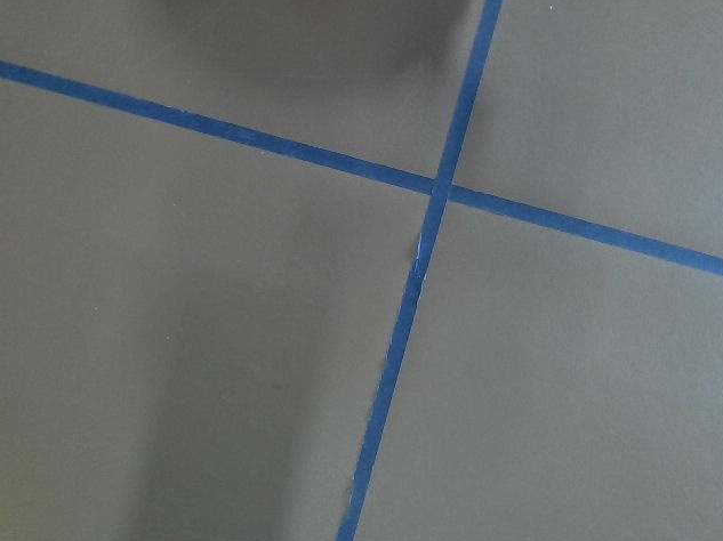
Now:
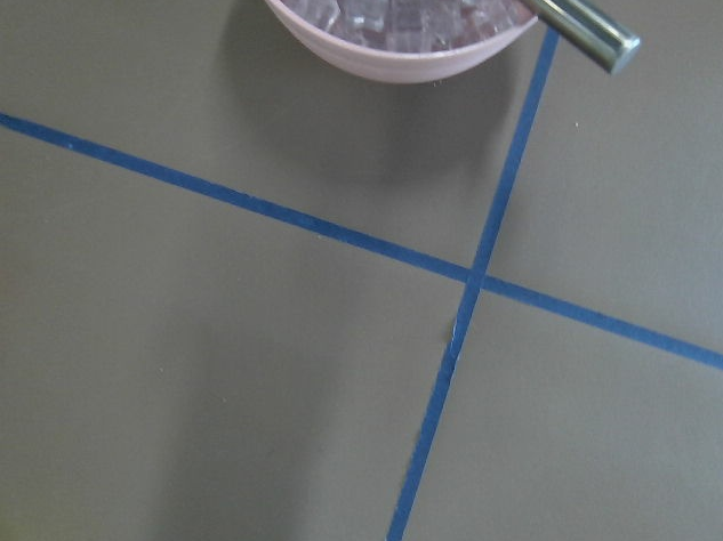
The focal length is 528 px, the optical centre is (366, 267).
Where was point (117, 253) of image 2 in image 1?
[39, 184]
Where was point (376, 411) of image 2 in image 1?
[337, 341]
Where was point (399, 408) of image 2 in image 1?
[362, 336]
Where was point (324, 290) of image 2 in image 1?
[272, 212]
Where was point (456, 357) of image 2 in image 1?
[423, 278]
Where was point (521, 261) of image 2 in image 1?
[492, 167]
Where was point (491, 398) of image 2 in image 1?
[464, 321]
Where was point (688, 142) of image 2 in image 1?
[679, 19]
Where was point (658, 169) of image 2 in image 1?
[645, 53]
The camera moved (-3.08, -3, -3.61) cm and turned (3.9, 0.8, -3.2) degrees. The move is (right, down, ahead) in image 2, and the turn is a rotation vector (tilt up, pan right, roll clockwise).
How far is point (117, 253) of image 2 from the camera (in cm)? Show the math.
In image 1: (39, 184)
Lens distortion: small
Without the rotation = (39, 184) rotated by (-3.9, -0.8, 3.2) degrees = (36, 202)
Shift in x = 36 - 117 = -81 px
Pixels from centre = 36 - 366 = -330 px
Depth = (focal length · move right - pixels from centre · move ahead) / shift = (528 · (-3.08) - (-330) · (-3.61)) / (-81) = (-1626.24 - 1191.3) / (-81) = -2817.54 / (-81) = 34.8 cm
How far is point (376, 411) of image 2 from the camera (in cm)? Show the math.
In image 1: (337, 341)
Lens distortion: small
Without the rotation = (337, 341) rotated by (-3.9, -0.8, 3.2) degrees = (324, 376)
Shift in x = 324 - 376 = -52 px
Pixels from centre = 324 - 366 = -42 px
Depth = (focal length · move right - pixels from centre · move ahead) / shift = (528 · (-3.08) - (-42) · (-3.61)) / (-52) = (-1626.24 - 151.62) / (-52) = -1777.86 / (-52) = 34.2 cm
